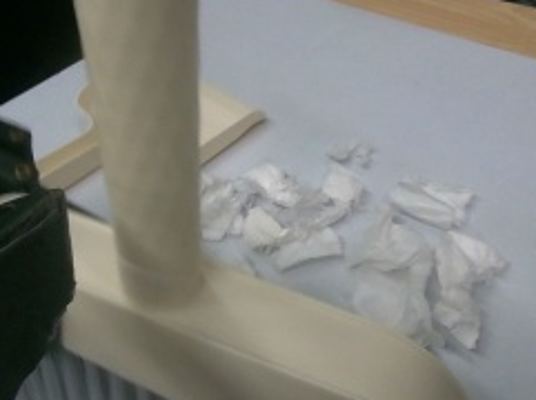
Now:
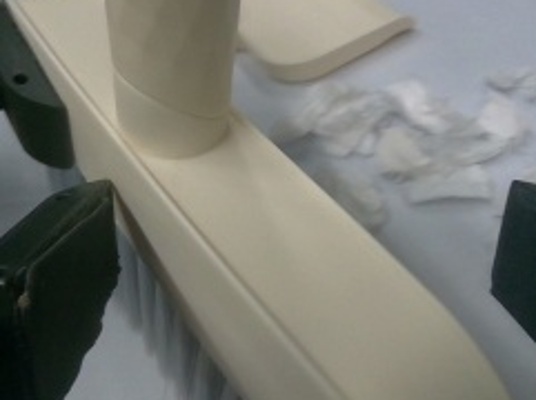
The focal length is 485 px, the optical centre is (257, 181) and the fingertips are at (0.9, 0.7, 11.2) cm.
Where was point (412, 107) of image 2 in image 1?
[269, 187]
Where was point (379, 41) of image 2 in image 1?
[237, 134]
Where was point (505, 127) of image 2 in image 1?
[345, 192]
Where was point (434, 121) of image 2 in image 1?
[287, 196]
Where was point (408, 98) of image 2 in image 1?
[264, 180]
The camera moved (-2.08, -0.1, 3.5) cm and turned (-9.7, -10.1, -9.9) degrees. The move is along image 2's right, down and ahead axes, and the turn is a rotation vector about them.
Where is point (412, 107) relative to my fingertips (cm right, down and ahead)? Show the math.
Match in image 1: (269, 187)
Lens distortion: small
With the camera's turn undone = (269, 187) rotated by (9.7, 10.1, 9.9) degrees = (362, 113)
Disparity in x = 362 - 412 = -50 px
Pixels from centre = 362 - 257 = 105 px
Depth = (focal length * move right - pixels from centre * move ahead) / disparity = (485 * (-2.08) - 105 * 3.5) / (-50) = (-1008.8 - 367.5) / (-50) = -1376.3 / (-50) = 27.5 cm
Right of the camera = (x - centre x) * depth / focal length = (412 - 257) * 27.5 / 485 = 8.8 cm
Down from the camera = (y - centre y) * depth / focal length = (107 - 181) * 27.5 / 485 = -4.2 cm
Offset = (right, down, depth) - fingertips = (8.8, -4.2, 27.5) - (0.9, 0.7, 11.2) = (7.9, -4.9, 16.3) cm
Between the fingers? no
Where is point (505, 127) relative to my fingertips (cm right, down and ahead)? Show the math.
Match in image 1: (345, 192)
Lens distortion: small
With the camera's turn undone = (345, 192) rotated by (9.7, 10.1, 9.9) degrees = (442, 132)
Disparity in x = 442 - 505 = -63 px
Pixels from centre = 442 - 257 = 185 px
Depth = (focal length * move right - pixels from centre * move ahead) / disparity = (485 * (-2.08) - 185 * 3.5) / (-63) = (-1008.8 - 647.5) / (-63) = -1656.3 / (-63) = 26.3 cm
Right of the camera ≈ 13.6 cm
Down from the camera ≈ -2.9 cm
Offset = (right, down, depth) - fingertips = (13.6, -2.9, 26.3) - (0.9, 0.7, 11.2) = (12.7, -3.6, 15.1) cm
Between the fingers? no
